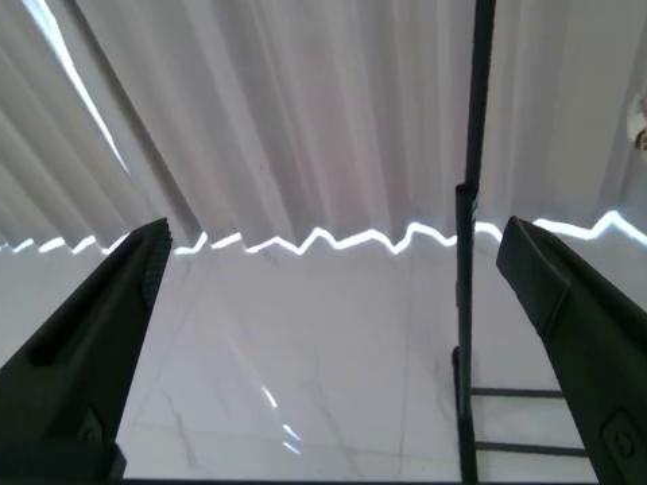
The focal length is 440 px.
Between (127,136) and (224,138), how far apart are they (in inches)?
12.70

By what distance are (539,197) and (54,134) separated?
4.986 feet

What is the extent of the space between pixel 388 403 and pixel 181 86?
1.02 m

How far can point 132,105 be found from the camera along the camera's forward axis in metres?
1.25

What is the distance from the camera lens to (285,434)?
116.0 cm

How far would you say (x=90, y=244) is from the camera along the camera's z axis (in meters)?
1.75

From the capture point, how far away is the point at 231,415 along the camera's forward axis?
1228 mm

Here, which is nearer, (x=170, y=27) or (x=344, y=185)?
(x=170, y=27)

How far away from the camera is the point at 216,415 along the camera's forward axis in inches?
48.54

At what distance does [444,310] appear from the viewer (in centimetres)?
130.8

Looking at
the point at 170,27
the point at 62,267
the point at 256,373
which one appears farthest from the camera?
the point at 62,267

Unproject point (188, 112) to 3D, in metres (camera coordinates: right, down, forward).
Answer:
(-0.386, -0.370, 1.226)

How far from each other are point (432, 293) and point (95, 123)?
116.1 centimetres

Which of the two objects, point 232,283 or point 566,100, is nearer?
point 566,100

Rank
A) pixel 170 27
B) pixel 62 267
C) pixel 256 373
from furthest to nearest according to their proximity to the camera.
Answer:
pixel 62 267 → pixel 256 373 → pixel 170 27

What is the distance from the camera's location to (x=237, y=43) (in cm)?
107.0

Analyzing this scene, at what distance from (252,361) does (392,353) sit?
16.54 inches

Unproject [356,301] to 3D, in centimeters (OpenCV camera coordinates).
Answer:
(10.1, 18.4, 138.2)

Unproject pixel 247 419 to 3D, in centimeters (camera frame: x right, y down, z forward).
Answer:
(-21.4, 49.6, 120.9)

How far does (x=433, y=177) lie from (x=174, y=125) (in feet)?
2.55

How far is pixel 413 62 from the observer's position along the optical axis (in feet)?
3.49

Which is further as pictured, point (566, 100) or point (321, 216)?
point (321, 216)

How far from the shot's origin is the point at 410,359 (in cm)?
123.5
